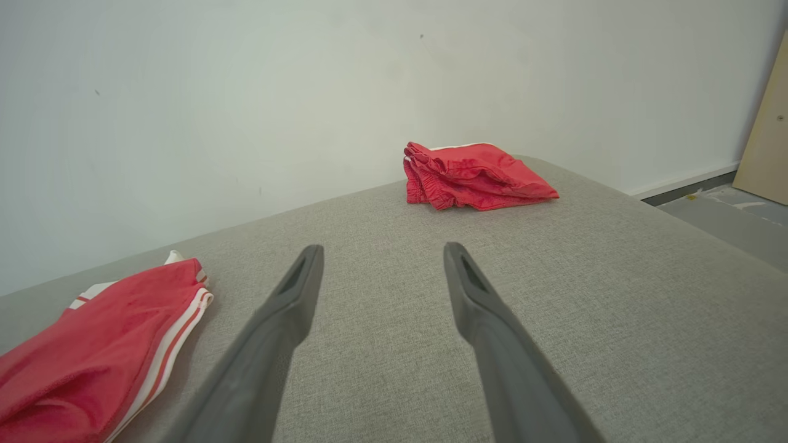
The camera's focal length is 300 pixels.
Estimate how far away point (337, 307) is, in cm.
25.7
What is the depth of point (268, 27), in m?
0.50
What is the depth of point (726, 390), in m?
0.15
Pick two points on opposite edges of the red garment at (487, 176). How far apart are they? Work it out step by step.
Real span ≈ 16.5 cm
Endpoints: (406, 175), (541, 178)
Apparent span = sqrt((541 - 406)^2 + (178 - 175)^2) = 135 px
